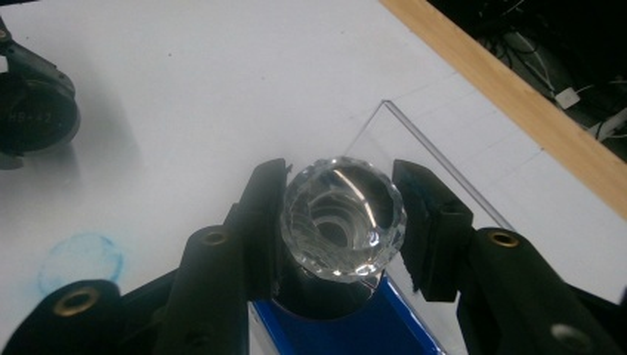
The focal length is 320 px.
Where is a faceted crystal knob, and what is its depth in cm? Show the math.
Position in the image: (342, 215)
Endpoints: (284, 208), (404, 232)
Apparent size = √((404 - 284)² + (232 - 208)²) = 122 px
Actual size ≈ 3.3 cm
Depth = focal length × actual size / apparent size = 320 × 3.3 / 122 = 8.7 cm
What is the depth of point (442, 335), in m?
0.21
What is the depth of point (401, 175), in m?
0.10
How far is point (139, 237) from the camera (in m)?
0.22
